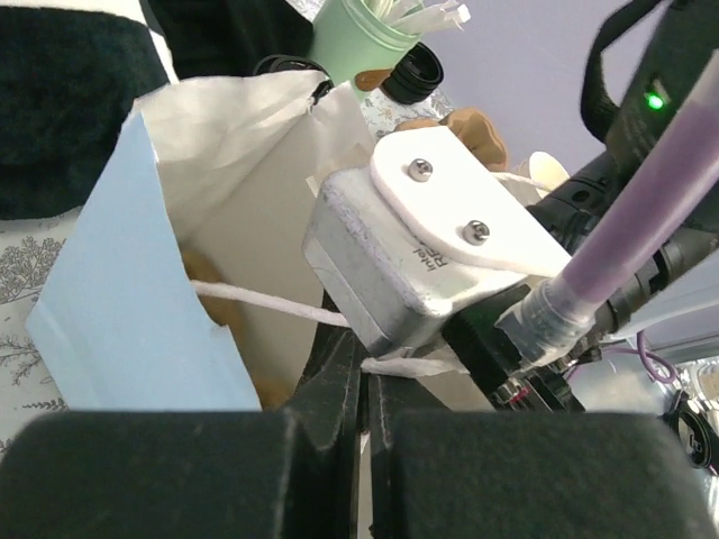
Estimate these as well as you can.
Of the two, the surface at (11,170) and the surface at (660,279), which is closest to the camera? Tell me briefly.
The surface at (660,279), by the look of it.
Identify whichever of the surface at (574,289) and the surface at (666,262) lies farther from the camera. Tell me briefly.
It would be the surface at (666,262).
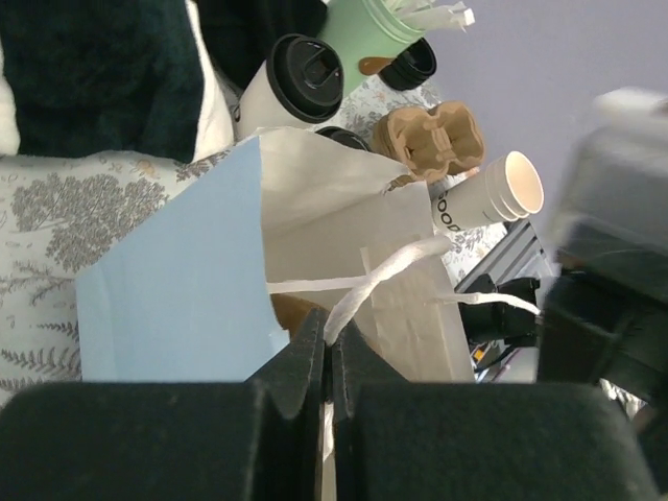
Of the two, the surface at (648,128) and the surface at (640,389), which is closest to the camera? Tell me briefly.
The surface at (648,128), by the look of it.
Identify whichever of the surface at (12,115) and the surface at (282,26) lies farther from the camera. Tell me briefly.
It would be the surface at (282,26).
